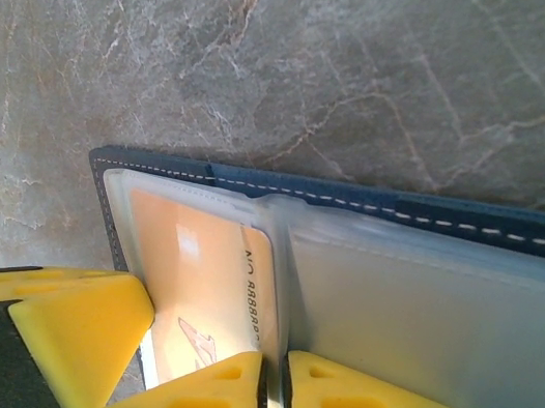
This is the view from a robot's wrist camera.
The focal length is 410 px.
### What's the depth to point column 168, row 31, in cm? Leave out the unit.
8.9

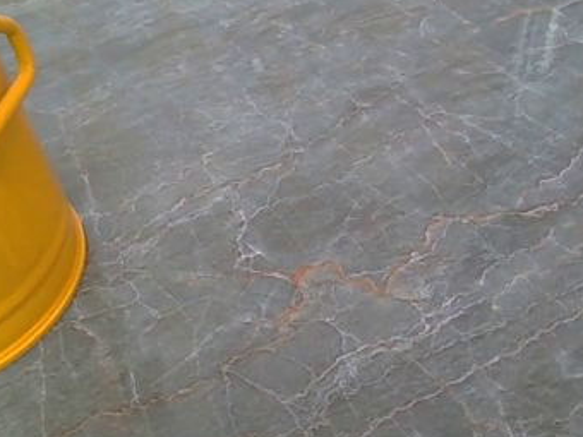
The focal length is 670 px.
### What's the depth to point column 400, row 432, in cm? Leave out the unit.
17.2

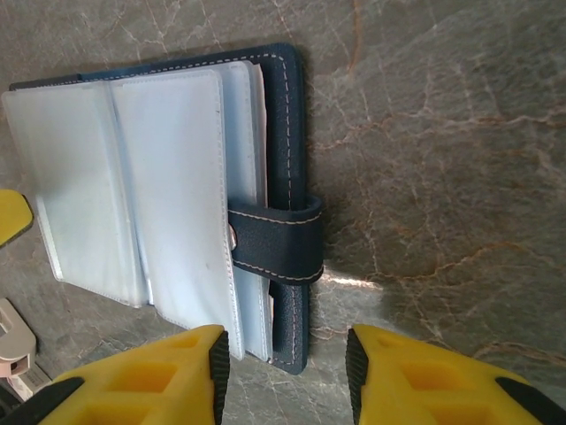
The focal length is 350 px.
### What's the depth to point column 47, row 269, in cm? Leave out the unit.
23.2

